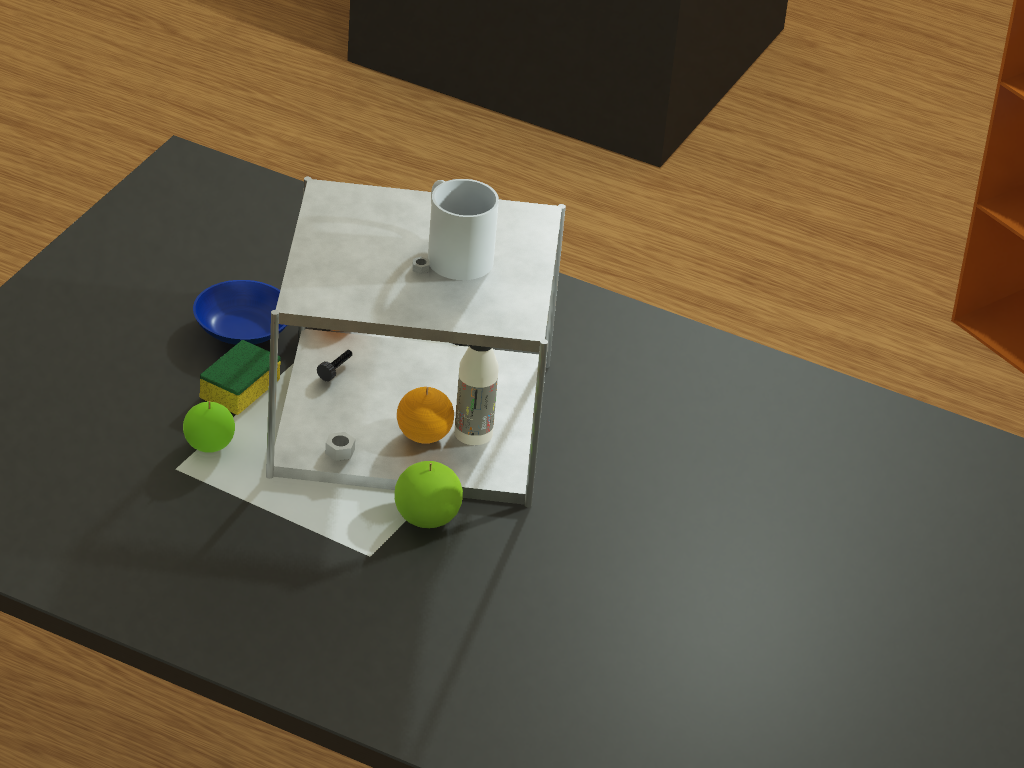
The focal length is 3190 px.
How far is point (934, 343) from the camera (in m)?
5.40
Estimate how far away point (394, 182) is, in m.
5.67
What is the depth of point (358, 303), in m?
3.71
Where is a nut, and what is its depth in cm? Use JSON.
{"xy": [420, 265], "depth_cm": 376.6}
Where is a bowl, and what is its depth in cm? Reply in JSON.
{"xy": [237, 311], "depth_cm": 409.0}
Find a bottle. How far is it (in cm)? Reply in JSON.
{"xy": [476, 395], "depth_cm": 384.2}
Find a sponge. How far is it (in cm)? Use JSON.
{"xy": [237, 377], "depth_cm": 392.7}
